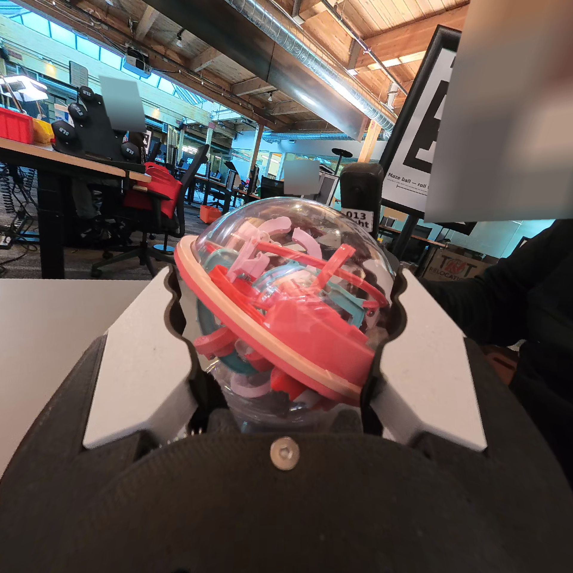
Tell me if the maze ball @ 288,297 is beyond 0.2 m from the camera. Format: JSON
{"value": false}
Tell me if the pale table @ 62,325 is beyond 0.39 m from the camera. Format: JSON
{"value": false}
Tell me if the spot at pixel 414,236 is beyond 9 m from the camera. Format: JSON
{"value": false}
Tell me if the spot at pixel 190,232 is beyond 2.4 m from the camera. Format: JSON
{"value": true}
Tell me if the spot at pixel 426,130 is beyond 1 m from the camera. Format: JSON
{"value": false}
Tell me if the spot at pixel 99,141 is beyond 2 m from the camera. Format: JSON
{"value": false}
